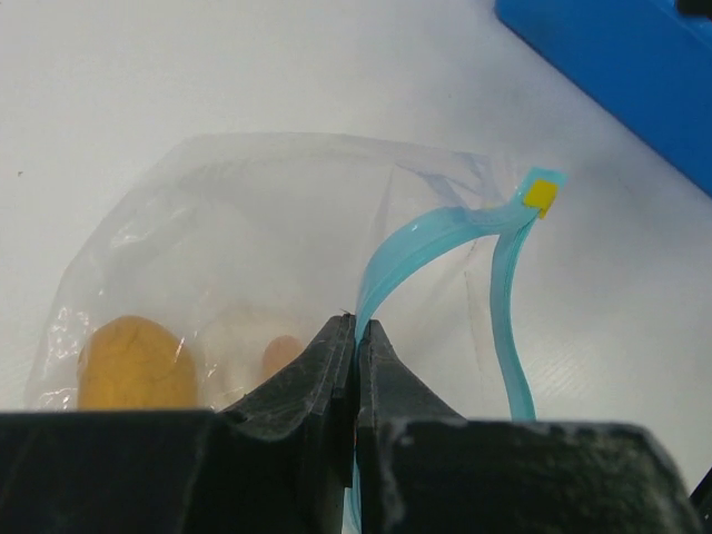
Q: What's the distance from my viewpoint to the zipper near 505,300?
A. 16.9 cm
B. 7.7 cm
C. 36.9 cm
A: C.
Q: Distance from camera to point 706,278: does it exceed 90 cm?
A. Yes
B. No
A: B.
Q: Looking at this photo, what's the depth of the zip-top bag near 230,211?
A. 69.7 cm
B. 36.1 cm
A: B.
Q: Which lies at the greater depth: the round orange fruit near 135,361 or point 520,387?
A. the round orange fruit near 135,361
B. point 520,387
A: B.
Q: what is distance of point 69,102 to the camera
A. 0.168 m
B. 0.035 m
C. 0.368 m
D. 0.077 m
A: C.
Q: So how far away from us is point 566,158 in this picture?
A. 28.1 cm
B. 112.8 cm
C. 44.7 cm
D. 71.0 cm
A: C.
